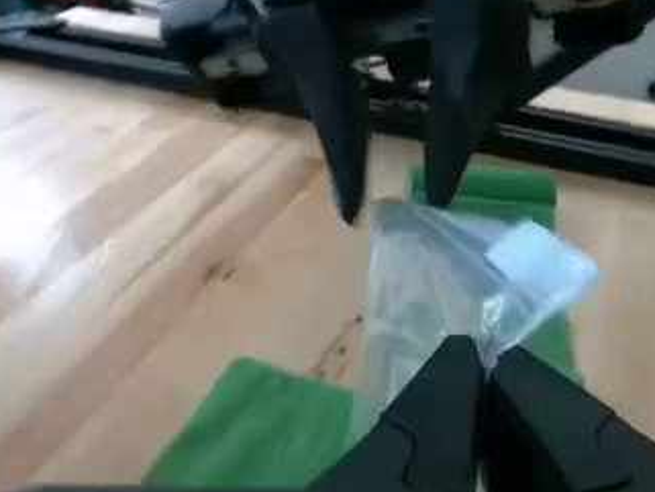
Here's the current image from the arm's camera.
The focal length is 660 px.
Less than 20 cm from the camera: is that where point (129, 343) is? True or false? false
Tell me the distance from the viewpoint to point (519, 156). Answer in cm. 53.2
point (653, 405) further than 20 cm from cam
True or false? true
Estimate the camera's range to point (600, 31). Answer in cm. 24.0
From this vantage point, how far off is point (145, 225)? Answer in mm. 457
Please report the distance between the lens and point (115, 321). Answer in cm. 37.8
